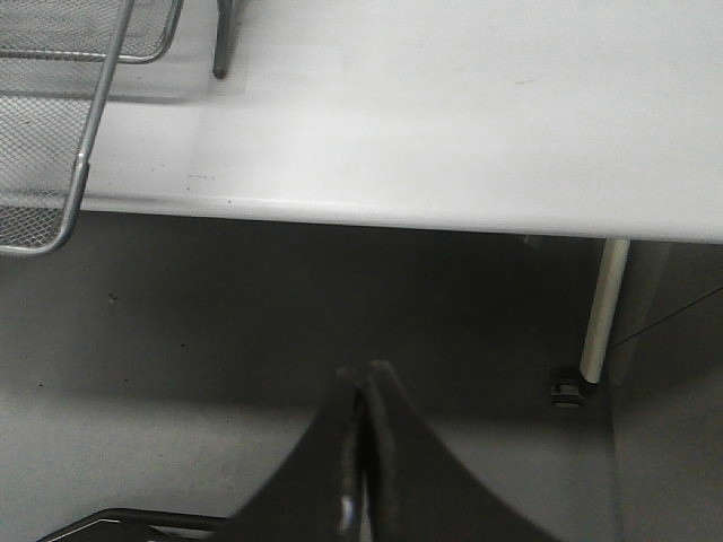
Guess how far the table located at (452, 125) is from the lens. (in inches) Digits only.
17.0
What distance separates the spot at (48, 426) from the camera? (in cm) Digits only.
105.3
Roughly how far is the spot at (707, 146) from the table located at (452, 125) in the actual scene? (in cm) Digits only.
19.2
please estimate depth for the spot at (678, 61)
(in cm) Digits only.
45.5
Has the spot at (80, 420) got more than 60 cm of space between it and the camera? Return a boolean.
True
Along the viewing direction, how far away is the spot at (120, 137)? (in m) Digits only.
0.427
